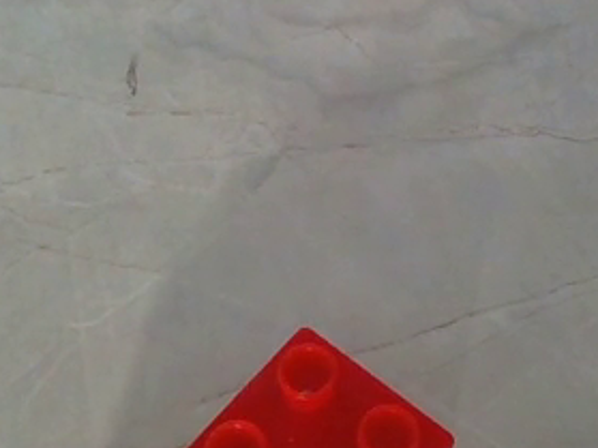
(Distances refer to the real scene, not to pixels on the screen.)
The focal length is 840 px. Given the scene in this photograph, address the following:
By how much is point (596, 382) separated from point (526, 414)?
15 mm

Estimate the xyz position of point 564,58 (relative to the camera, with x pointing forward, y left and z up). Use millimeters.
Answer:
(200, -65, 41)

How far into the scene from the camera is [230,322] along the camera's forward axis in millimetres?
165

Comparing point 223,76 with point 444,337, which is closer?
point 444,337

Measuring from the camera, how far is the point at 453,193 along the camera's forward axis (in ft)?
0.587

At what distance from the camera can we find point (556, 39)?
0.670 feet

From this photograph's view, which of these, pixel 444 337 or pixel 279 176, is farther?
pixel 279 176

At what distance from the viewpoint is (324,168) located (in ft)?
0.607

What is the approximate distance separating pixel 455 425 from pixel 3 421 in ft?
0.264

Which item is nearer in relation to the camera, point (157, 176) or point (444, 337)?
point (444, 337)

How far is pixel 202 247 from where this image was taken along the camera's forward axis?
0.574ft

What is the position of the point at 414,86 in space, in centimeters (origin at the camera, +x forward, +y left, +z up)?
(19.7, -2.8, 3.3)

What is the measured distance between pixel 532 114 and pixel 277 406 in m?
0.097

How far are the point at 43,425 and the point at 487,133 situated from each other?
0.357ft

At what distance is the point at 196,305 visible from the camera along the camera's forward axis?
16.8 cm

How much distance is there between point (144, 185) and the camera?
0.185m

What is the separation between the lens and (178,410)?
0.156 meters

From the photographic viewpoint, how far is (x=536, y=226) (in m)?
0.174

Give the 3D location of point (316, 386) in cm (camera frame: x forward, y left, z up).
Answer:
(13.4, -0.3, -2.5)

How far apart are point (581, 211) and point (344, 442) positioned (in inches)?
3.08
